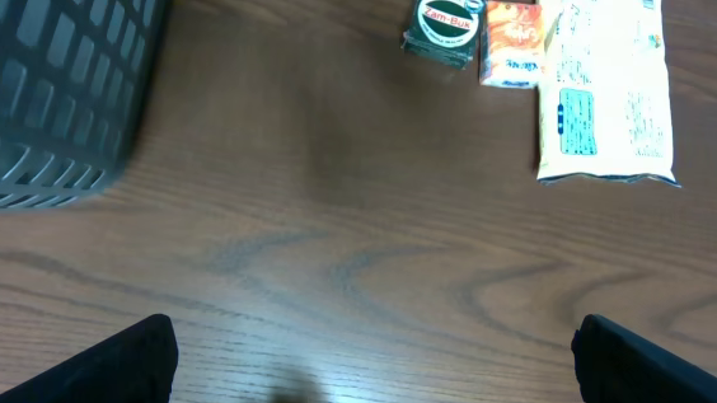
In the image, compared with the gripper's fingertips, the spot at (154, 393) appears lower.
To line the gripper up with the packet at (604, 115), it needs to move 0.202 m right.
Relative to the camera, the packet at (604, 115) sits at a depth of 0.356 m.
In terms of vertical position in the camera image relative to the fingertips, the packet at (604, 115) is further up.
